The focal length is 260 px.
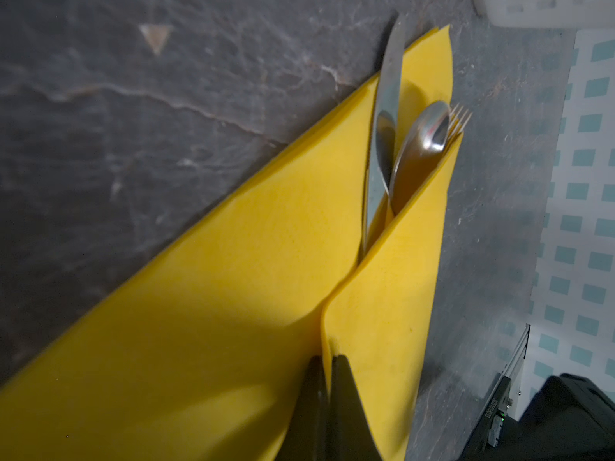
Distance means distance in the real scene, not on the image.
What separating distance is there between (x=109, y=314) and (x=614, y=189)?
71.2cm

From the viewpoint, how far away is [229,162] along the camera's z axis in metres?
0.07

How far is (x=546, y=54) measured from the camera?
286mm

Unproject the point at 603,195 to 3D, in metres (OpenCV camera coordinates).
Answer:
(0.552, -0.061, 0.440)

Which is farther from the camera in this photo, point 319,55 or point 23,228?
point 319,55

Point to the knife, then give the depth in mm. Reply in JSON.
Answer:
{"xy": [388, 98], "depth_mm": 96}

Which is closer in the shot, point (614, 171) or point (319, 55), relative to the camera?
point (319, 55)

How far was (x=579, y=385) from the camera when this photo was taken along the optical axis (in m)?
0.13

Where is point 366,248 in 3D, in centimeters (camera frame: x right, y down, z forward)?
(2.3, 0.7, 10.0)

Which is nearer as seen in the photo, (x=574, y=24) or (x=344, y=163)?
(x=344, y=163)

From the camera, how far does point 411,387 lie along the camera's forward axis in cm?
13.9

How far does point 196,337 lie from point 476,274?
234mm

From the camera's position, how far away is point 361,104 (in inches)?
3.43

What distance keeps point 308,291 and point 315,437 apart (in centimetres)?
3.6

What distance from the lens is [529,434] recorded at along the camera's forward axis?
0.381ft

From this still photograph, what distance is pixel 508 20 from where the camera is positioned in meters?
0.13

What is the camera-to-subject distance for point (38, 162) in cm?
4.7

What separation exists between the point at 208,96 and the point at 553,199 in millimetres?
685
